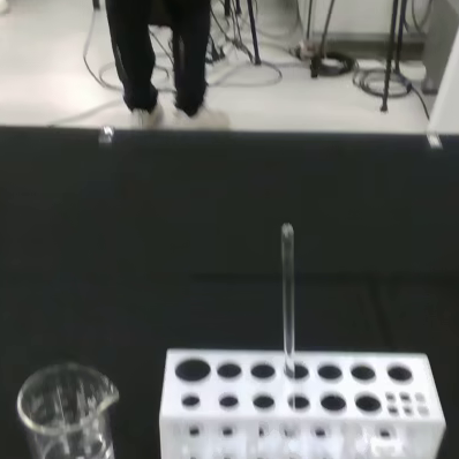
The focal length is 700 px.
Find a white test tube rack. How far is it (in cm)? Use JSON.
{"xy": [299, 439], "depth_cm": 57.3}
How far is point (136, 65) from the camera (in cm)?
220.2
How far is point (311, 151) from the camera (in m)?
1.044
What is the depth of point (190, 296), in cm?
78.9
